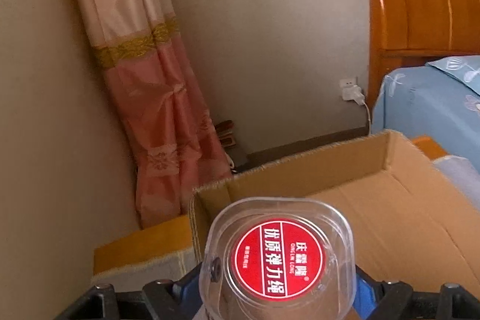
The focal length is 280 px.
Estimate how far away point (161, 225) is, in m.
0.341
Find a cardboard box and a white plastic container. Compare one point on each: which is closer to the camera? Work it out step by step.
Cardboard box: pixel (418, 233), depth ≈ 27.2 cm
White plastic container: pixel (278, 276), depth ≈ 11.8 cm
Comparison: 11.8 < 27.2
Closer to the camera: white plastic container
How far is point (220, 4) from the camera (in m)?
0.754
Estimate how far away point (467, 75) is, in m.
0.732
